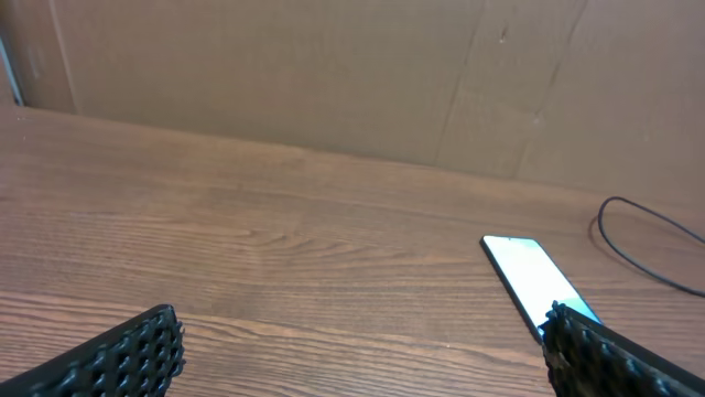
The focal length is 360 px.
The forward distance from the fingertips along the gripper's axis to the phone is 0.228m.
